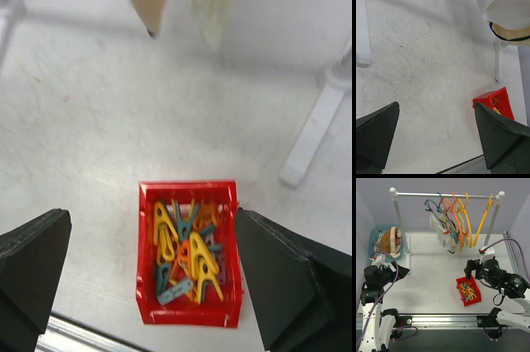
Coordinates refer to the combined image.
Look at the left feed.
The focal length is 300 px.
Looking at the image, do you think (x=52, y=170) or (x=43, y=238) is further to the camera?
(x=52, y=170)

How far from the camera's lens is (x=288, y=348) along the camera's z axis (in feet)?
0.33

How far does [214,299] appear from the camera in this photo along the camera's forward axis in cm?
40.3

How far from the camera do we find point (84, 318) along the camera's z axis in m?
0.42

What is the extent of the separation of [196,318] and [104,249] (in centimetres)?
16.2

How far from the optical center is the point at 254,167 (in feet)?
1.50

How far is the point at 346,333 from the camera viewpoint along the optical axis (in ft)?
0.23

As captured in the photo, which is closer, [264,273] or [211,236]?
[264,273]

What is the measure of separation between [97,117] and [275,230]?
1.403 ft

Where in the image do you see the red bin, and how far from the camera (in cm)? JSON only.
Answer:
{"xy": [189, 251], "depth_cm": 39.8}

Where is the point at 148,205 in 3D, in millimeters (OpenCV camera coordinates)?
(-36, 37, 388)

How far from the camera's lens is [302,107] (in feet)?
1.55

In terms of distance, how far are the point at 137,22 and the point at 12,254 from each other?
20.83 inches

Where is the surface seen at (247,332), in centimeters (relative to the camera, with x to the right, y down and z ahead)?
(9.4, 20.8, 40.9)

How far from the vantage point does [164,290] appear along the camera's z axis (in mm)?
406

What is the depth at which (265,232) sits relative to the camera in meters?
0.12

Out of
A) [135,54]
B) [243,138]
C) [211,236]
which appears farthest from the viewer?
[135,54]

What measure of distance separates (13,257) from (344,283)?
0.09 m
